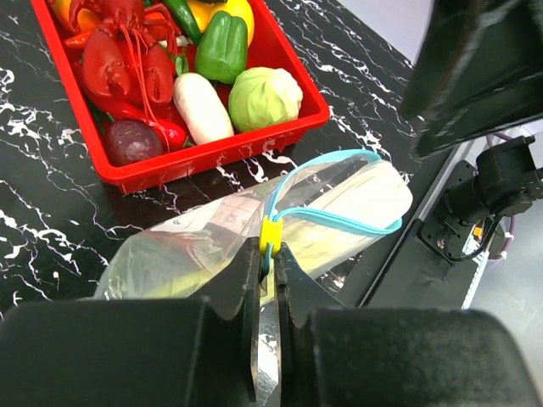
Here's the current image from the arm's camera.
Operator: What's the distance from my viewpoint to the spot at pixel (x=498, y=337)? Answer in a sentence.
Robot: From the viewpoint of this photo, the spot at pixel (x=498, y=337) is 0.037 m away.
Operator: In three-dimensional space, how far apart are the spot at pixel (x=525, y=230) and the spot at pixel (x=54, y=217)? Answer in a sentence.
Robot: The actual distance between the spot at pixel (x=525, y=230) and the spot at pixel (x=54, y=217) is close to 0.720 m.
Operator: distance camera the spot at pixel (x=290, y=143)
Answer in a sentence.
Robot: The camera depth at the spot at pixel (x=290, y=143) is 0.488 m.
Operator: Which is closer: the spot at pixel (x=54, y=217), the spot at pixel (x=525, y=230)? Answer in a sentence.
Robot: Of the two, the spot at pixel (x=54, y=217) and the spot at pixel (x=525, y=230), the one nearest the camera is the spot at pixel (x=54, y=217).
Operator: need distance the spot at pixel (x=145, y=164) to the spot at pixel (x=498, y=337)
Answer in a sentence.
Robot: Going straight from the spot at pixel (x=145, y=164) to the spot at pixel (x=498, y=337) covers 0.340 m.
